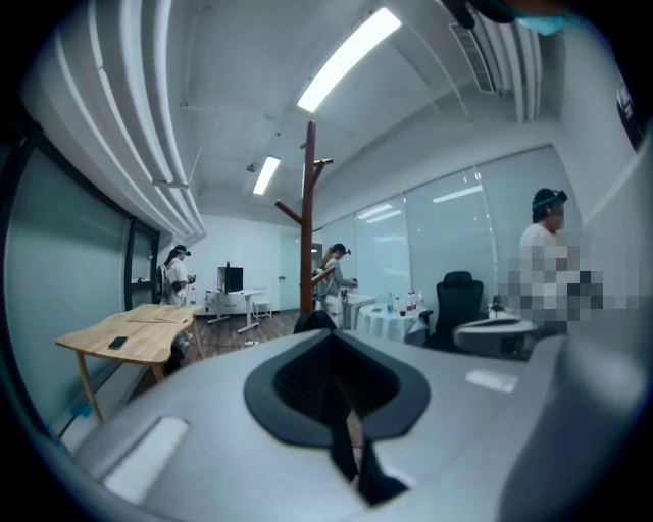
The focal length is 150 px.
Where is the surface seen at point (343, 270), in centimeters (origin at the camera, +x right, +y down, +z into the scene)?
(35.2, 31.0, 352.6)

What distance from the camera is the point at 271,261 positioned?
14.431 ft

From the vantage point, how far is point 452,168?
173.3cm

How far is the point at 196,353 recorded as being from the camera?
1.643 metres

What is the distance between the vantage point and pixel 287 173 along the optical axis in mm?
3526

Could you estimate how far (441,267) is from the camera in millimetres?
1869

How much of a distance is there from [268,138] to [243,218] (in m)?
2.441

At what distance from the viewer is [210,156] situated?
2.412 metres

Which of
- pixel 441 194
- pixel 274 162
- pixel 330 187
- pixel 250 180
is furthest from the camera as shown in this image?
pixel 330 187

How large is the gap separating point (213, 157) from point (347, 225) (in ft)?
10.985

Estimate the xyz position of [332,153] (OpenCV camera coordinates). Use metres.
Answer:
(0.084, -2.179, 2.869)

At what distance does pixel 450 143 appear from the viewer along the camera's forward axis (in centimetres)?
169.6

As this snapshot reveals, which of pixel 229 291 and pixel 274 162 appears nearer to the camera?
pixel 274 162

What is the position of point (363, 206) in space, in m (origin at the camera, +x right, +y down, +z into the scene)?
(0.756, -1.082, 3.135)

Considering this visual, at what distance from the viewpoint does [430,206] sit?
2.035 metres

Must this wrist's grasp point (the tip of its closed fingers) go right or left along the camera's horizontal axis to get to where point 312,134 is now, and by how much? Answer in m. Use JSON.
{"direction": "left", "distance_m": 0.065}

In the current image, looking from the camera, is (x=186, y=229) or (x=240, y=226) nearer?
(x=186, y=229)

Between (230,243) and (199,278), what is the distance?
123.3 cm

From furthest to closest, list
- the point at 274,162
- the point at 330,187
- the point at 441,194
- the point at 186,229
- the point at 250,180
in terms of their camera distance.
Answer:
the point at 330,187
the point at 250,180
the point at 186,229
the point at 274,162
the point at 441,194

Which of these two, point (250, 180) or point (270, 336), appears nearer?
point (270, 336)

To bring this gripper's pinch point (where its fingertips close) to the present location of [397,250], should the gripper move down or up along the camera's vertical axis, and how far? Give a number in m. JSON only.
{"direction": "up", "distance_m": 0.171}

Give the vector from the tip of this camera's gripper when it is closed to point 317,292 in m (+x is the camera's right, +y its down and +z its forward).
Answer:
(-0.156, 0.450, 2.072)

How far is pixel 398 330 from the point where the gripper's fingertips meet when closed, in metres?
1.645

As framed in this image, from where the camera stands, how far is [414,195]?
2.235m

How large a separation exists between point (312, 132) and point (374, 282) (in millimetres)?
2659

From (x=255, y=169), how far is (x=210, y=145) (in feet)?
3.448

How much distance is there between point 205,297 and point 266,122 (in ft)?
13.233
